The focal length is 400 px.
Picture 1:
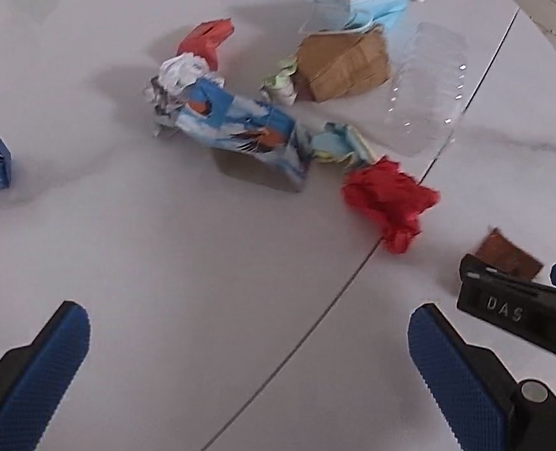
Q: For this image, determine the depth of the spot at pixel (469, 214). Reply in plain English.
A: Looks like 28.4 cm.
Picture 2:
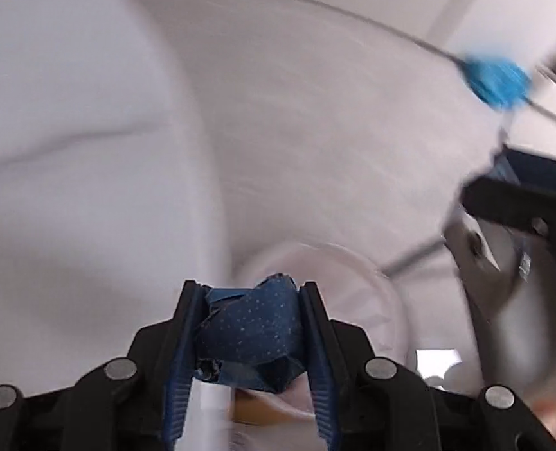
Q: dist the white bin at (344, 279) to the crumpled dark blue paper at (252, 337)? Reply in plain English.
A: It's about 53.1 cm.
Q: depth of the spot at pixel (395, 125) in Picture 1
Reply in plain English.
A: The camera is 31.7 cm from the spot at pixel (395, 125) in Picture 1.
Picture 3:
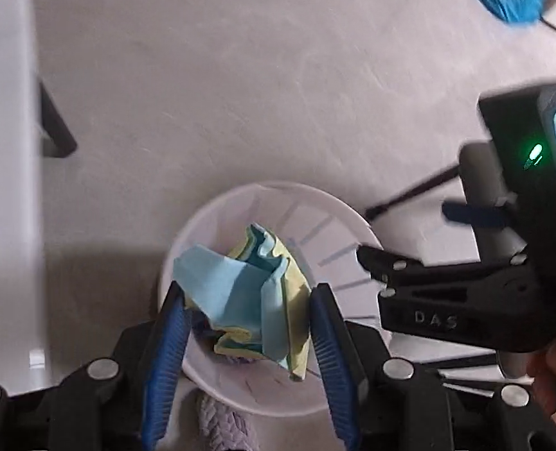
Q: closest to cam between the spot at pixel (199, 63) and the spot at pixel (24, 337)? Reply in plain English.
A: The spot at pixel (24, 337) is closer.
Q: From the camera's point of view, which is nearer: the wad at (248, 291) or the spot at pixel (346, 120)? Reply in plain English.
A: The wad at (248, 291), by the look of it.
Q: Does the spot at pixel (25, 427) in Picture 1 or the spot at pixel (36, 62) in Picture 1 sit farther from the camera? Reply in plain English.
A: The farther one is the spot at pixel (36, 62) in Picture 1.
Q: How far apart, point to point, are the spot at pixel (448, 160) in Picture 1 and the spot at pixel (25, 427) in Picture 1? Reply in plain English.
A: approx 32.5 cm
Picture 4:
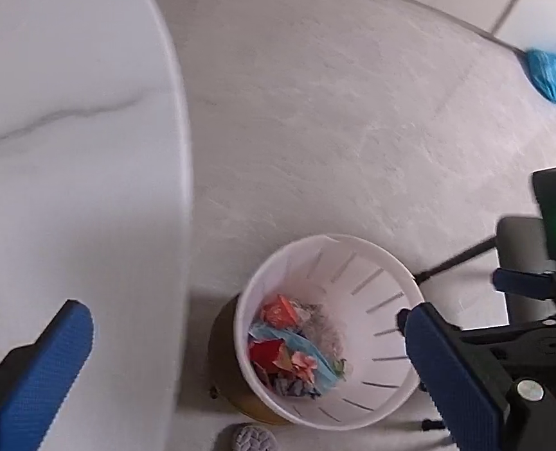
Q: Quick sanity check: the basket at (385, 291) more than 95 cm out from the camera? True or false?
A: False
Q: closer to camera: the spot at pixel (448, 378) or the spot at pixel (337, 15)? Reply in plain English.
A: The spot at pixel (448, 378) is closer.
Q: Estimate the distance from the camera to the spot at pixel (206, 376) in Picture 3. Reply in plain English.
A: About 39.2 cm from the camera.
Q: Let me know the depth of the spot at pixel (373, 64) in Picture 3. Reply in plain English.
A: The spot at pixel (373, 64) in Picture 3 sits about 122.2 cm away.
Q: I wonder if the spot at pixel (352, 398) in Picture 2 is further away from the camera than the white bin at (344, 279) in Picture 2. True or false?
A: False
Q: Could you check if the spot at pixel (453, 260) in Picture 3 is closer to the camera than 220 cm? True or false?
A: True
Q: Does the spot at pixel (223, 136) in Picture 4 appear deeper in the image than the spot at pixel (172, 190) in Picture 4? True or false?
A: True
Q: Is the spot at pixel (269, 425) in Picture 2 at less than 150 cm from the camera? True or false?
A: True
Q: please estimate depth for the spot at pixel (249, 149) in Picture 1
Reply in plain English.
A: It's 26.2 cm away.
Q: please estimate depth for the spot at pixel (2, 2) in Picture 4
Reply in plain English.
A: 30.8 cm.
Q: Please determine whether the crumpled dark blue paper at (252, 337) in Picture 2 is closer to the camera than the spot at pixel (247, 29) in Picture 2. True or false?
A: True
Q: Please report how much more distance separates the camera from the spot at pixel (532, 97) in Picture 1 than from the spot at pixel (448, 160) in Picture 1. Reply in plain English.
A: by 5.0 cm
